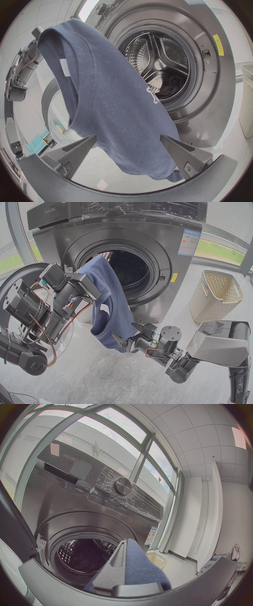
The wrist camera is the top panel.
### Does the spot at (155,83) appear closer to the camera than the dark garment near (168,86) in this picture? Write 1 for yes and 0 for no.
0

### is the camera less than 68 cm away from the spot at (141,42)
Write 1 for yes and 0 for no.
1

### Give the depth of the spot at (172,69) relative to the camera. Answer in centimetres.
Depth: 36.5 cm.

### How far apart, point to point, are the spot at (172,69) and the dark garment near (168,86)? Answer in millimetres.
Just about 160 mm.

